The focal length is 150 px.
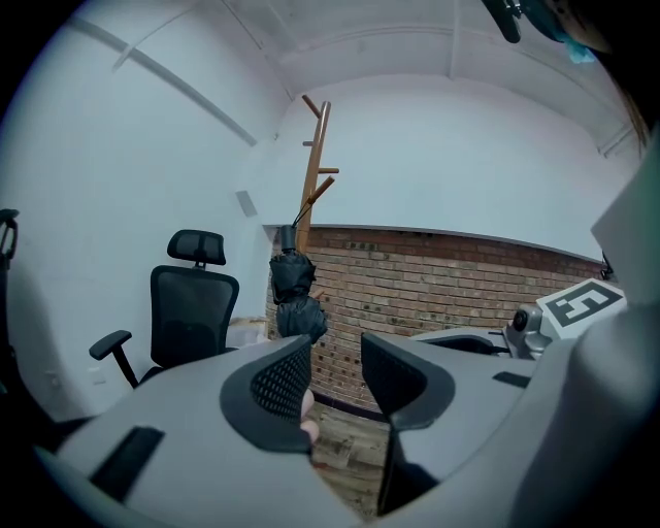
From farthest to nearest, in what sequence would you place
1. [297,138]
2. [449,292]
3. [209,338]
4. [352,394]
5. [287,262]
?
[297,138], [352,394], [449,292], [209,338], [287,262]

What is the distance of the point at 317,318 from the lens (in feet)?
0.94

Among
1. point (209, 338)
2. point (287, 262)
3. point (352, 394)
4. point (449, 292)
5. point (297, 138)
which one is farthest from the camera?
point (297, 138)

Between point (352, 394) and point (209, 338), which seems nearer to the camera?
point (209, 338)

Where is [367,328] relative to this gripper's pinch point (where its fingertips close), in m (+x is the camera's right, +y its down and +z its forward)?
(0.235, 0.379, 0.831)

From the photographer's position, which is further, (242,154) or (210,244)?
(242,154)

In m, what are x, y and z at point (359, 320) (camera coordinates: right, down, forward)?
(0.191, 0.382, 0.964)

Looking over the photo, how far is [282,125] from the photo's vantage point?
1.20m

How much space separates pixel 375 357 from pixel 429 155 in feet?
3.83

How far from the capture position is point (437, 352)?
6.9cm

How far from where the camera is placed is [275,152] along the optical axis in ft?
3.88

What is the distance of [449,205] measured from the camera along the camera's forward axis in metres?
0.72

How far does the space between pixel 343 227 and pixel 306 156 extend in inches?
26.24

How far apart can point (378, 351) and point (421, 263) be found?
0.95 metres

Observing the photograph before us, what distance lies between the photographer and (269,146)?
1155 millimetres

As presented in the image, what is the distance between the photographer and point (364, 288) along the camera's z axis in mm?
975

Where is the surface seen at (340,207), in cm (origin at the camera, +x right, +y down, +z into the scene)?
(6.8, -34.0, 94.4)

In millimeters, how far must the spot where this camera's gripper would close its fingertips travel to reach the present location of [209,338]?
874

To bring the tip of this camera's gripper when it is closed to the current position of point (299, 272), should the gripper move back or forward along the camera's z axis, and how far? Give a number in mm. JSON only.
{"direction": "forward", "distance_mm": 188}

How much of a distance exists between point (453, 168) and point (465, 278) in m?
0.68

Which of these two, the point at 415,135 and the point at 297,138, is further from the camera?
the point at 297,138

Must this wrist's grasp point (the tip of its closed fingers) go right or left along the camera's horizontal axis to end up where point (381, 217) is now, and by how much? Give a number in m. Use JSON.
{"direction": "right", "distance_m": 0.288}

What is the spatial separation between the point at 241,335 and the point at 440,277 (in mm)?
1402

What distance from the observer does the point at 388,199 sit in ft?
2.78

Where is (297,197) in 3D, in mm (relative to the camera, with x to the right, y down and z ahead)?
(-234, -465, 1061)

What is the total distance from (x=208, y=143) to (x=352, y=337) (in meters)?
1.61

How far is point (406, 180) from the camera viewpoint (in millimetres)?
813
